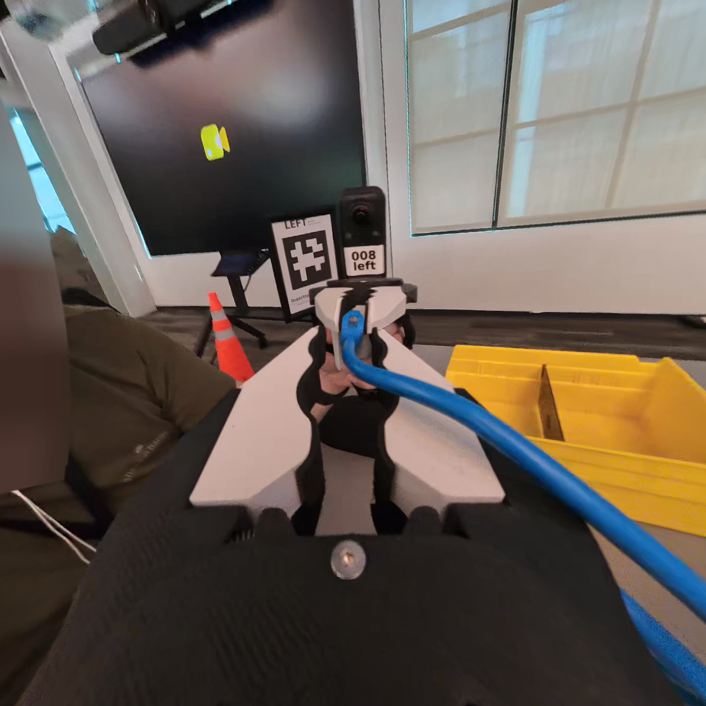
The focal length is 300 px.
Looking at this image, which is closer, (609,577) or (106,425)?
(609,577)

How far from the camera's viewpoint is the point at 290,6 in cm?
114.0

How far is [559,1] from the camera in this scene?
187.0 cm

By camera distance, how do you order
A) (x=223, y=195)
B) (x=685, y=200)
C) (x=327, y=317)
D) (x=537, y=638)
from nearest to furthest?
1. (x=537, y=638)
2. (x=327, y=317)
3. (x=223, y=195)
4. (x=685, y=200)

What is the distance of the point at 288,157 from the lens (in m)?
1.398

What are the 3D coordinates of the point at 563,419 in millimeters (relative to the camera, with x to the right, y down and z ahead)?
(330, 105, 465)

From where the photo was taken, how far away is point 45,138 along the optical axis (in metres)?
3.229

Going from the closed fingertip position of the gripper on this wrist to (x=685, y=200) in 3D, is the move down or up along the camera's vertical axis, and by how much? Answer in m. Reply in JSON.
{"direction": "up", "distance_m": 1.032}

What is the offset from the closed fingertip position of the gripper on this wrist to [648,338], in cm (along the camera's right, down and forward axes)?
(207.0, -8.7, 191.7)

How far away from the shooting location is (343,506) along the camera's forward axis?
1.244 ft

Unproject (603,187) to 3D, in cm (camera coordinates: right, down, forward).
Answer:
(182.8, -120.6, 216.1)

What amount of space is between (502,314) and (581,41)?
6.077 feet

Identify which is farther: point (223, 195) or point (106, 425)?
point (223, 195)

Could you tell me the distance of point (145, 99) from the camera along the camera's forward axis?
1.541 metres

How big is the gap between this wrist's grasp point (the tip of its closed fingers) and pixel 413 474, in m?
0.096

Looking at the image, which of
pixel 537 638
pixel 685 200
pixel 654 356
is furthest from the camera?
pixel 685 200

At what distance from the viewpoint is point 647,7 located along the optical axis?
1.758 metres

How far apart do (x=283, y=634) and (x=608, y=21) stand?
317.8 centimetres

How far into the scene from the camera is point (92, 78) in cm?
160.0

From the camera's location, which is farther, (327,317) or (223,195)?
(223,195)

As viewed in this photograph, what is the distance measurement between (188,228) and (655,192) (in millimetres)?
3160

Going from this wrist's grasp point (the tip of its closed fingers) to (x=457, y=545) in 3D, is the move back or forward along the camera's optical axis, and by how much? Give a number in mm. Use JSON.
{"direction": "back", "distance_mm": 102}

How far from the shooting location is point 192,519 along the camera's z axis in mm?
60

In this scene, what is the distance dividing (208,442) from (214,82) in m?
1.920

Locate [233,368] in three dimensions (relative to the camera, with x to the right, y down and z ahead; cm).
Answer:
(-77.7, 10.4, 192.3)

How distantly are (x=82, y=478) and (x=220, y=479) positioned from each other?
36.8 centimetres

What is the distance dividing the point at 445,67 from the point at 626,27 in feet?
3.509
